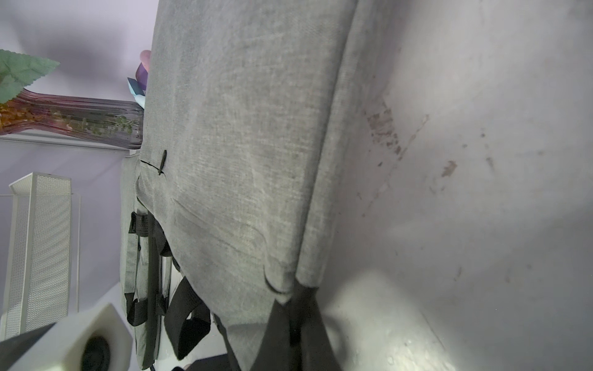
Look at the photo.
(1) Tell me the distance between the vase @ (80, 119) and the point at (218, 69). Give it in cm.
Solution: 51.5 cm.
(2) What's the distance from my viewpoint to the vase @ (80, 119)? Give it in cm.
Solution: 42.8 cm.
(3) Report the depth value at the point at (477, 149). Give it in cm.
Solution: 7.9 cm.
(4) Which is closest to the camera between the point at (63, 253) and the point at (453, 287)?
Solution: The point at (453, 287).
(5) Estimate how far from the lens the point at (528, 258) is. Give it in cm.
Solution: 7.0 cm.
